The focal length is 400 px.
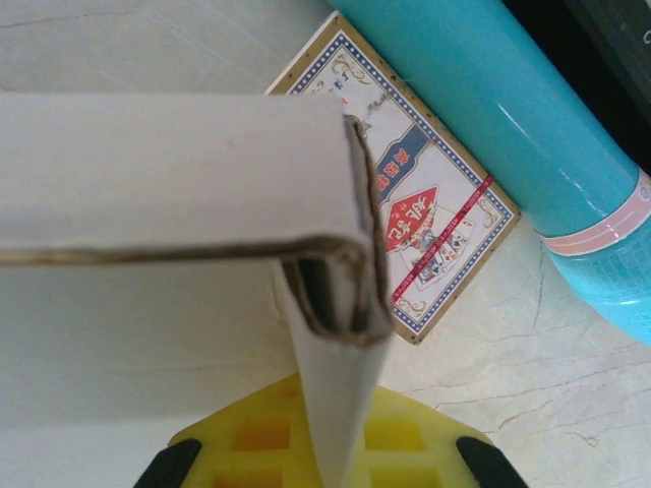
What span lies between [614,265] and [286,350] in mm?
112

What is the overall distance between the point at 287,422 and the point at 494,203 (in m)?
0.099

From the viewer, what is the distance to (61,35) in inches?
4.31

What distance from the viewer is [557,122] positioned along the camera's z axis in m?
0.115

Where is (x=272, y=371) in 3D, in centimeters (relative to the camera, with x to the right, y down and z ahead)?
(-1.7, 4.5, 14.2)

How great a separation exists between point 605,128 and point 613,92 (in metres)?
0.015

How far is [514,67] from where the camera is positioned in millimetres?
109

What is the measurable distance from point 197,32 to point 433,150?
0.079 m

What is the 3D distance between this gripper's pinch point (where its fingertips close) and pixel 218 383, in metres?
0.061

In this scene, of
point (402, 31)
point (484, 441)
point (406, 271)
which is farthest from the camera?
point (406, 271)

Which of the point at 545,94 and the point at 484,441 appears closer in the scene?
the point at 484,441

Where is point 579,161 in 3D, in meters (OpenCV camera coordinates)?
(0.077, -0.025, 0.118)

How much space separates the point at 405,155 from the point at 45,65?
10.5 centimetres

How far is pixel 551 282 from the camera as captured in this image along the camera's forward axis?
0.166 m

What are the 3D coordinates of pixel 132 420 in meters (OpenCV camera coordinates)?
(-0.064, 0.060, 0.135)

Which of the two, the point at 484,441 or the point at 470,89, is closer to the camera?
the point at 484,441

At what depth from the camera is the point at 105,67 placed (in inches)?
4.46

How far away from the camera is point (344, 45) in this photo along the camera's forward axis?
0.366 ft

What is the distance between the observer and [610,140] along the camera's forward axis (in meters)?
0.122

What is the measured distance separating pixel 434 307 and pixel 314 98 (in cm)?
7.6

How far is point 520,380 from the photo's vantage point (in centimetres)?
17.0

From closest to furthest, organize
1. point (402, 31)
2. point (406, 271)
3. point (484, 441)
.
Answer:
point (484, 441) → point (402, 31) → point (406, 271)

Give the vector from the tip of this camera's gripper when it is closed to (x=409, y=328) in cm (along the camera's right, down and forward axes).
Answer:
(2.7, -0.8, 3.8)

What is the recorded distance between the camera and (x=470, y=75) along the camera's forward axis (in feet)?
0.357

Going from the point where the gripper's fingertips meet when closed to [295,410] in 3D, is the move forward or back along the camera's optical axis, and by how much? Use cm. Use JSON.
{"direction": "back", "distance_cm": 1.9}

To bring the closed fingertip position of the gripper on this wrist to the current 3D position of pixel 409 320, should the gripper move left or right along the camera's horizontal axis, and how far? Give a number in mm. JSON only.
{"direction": "right", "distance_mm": 27}
